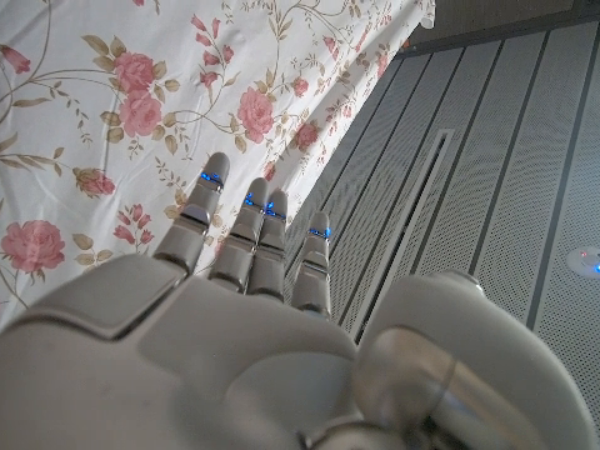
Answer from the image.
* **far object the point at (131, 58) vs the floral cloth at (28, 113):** The point at (131, 58)
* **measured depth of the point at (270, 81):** 531mm
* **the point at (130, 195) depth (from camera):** 390mm
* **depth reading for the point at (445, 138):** 1565mm
